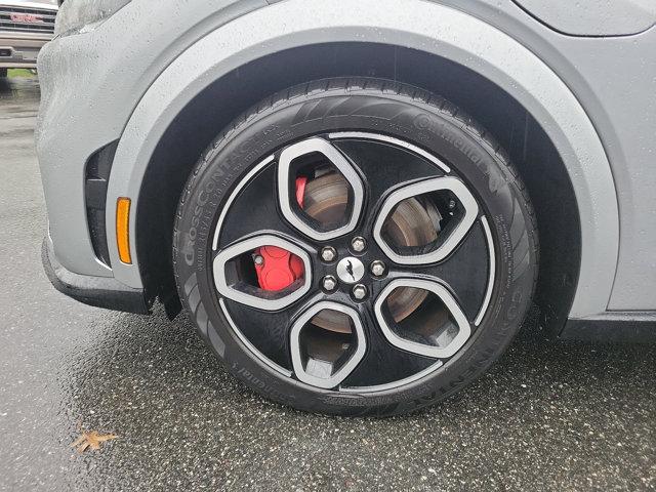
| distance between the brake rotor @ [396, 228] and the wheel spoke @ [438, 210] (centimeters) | 10 |
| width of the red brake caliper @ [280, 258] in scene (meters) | 0.10 |
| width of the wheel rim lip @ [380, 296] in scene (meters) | 0.54 |
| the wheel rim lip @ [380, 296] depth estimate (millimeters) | 1401 |
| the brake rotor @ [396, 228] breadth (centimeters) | 34 |
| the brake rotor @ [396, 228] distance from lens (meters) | 1.42 |
